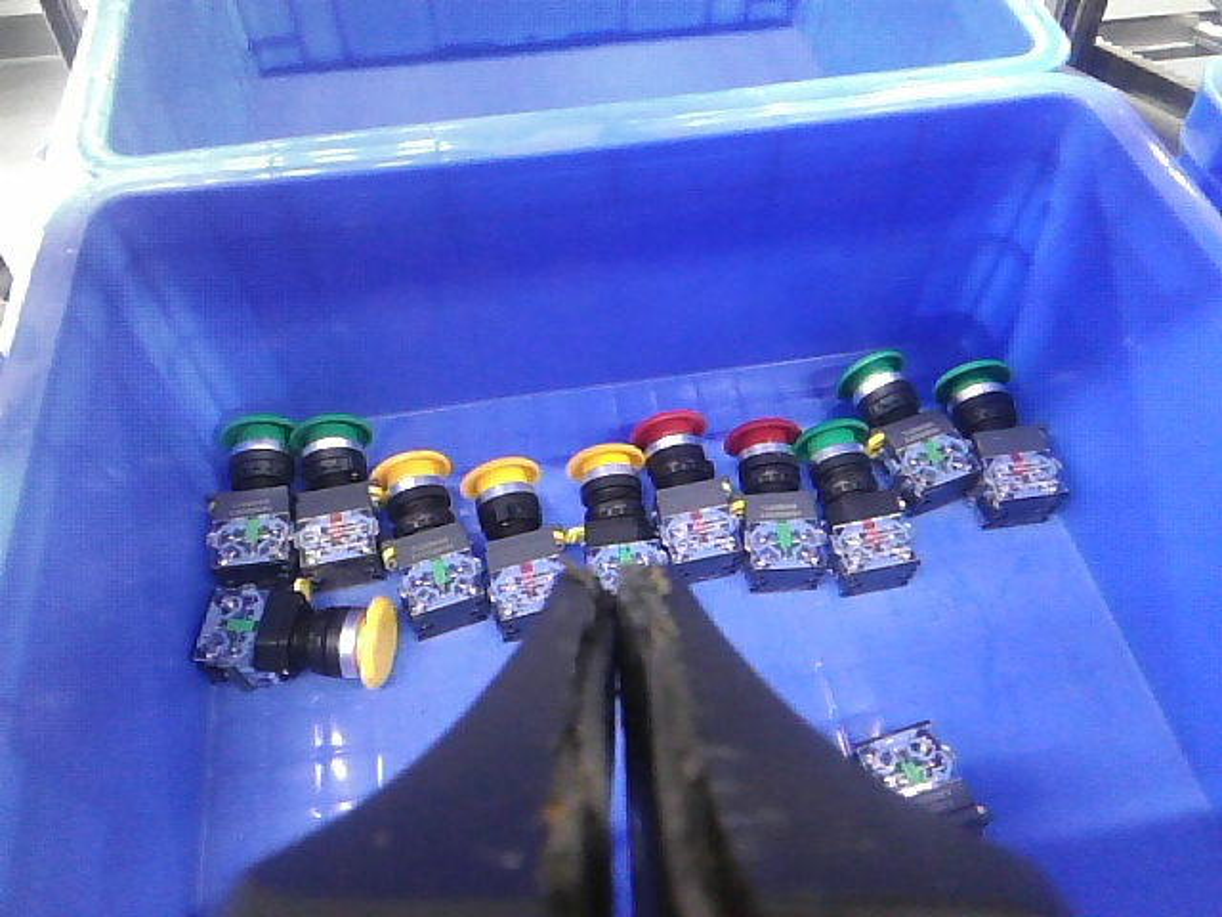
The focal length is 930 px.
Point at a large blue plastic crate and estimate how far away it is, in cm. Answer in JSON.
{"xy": [197, 81], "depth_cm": 52.5}
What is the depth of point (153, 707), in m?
0.34
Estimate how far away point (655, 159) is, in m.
0.38
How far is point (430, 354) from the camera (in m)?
0.45
